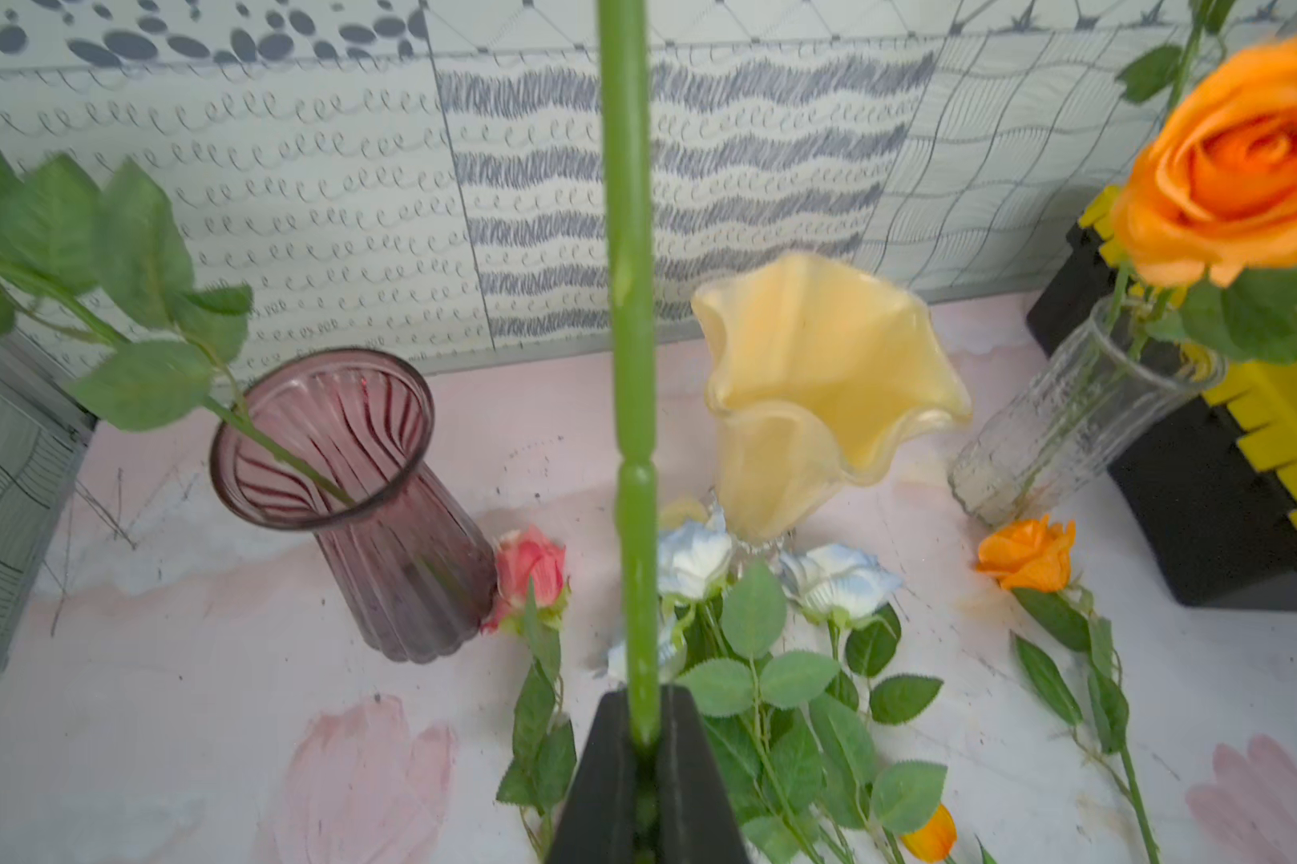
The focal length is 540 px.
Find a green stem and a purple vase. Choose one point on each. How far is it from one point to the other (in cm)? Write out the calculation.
Green stem: pixel (1152, 850), depth ≈ 34.8 cm
Purple vase: pixel (345, 405), depth ≈ 29.1 cm
Gap across the image ≈ 55.8 cm
Depth gap = 34.8 - 29.1 = 5.7 cm
Total distance = sqrt(gap across the image^2 + depth gap^2) = sqrt(55.8^2 + 5.7^2) = 56.1 cm
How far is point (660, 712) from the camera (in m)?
0.081
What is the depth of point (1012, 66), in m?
0.487
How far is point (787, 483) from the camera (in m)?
0.313
